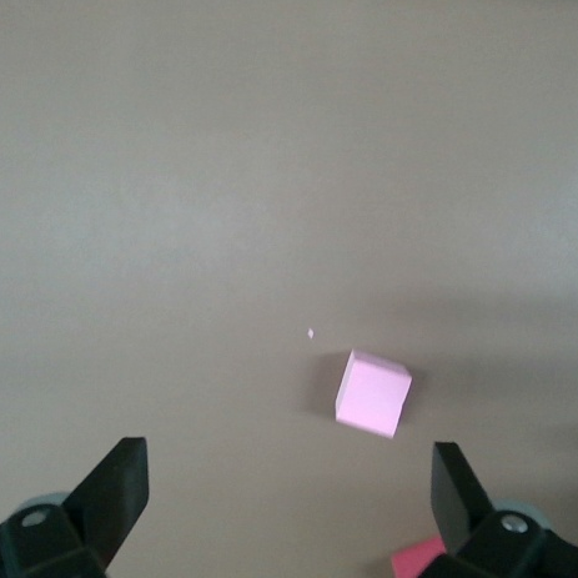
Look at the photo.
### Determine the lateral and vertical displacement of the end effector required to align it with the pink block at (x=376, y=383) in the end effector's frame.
right 2.5in, then down 2.5in

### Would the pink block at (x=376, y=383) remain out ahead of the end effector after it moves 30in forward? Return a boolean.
false

